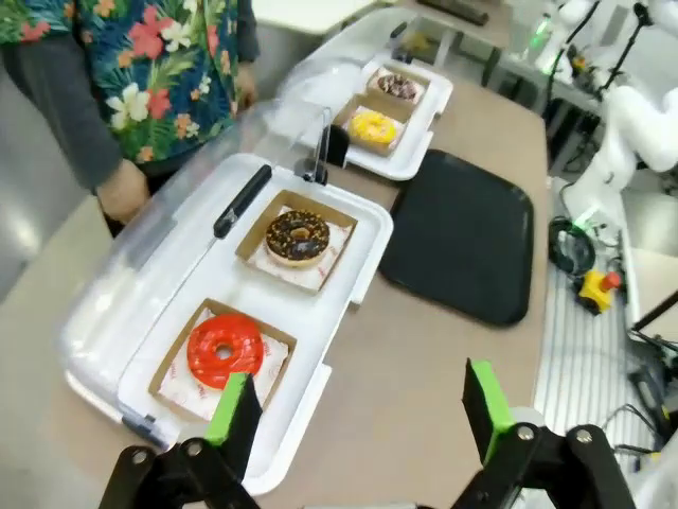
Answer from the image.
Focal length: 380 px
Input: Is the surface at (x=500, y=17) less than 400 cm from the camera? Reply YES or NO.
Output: YES
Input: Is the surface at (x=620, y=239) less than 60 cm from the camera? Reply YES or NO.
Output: NO
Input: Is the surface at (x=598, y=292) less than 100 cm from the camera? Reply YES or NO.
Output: YES
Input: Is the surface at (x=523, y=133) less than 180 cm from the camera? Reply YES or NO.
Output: YES
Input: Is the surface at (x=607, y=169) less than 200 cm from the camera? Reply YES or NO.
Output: YES
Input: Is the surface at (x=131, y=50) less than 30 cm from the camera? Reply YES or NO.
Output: NO
